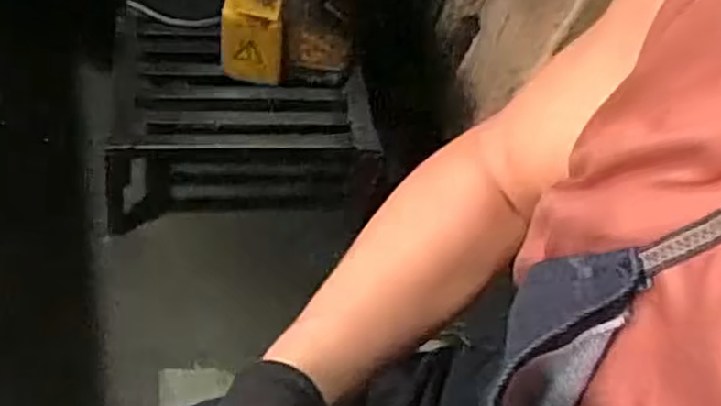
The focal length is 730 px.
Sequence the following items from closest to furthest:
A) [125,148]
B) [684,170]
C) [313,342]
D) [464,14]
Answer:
[684,170] < [313,342] < [125,148] < [464,14]

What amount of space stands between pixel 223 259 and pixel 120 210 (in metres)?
0.244

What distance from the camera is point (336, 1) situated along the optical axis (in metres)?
1.318

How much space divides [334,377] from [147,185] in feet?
3.444

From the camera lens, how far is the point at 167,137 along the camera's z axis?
1.192 m

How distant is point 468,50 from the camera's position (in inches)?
54.13

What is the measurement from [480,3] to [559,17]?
0.255m

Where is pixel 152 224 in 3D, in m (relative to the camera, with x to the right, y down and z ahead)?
(-0.400, 0.041, 1.370)

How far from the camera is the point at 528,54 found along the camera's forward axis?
1.194 meters

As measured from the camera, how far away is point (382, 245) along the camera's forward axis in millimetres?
412

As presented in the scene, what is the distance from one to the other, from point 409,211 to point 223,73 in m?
0.924

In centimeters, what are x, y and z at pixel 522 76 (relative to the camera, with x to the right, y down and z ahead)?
(24.9, -20.0, 120.8)

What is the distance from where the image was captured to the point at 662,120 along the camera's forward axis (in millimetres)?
282

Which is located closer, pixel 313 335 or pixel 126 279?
pixel 313 335

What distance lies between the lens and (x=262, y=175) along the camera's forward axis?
1.450 m

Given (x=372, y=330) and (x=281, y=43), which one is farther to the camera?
(x=281, y=43)

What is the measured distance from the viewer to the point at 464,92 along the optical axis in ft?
4.642

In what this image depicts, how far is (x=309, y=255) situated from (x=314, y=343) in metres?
1.164

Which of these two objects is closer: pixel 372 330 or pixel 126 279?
pixel 372 330

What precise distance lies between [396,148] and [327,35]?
257mm

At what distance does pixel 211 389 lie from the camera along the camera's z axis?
0.696 meters

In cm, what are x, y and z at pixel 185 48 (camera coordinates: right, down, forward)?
(-31.7, -28.0, 129.4)

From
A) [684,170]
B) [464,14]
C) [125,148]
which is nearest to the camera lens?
[684,170]
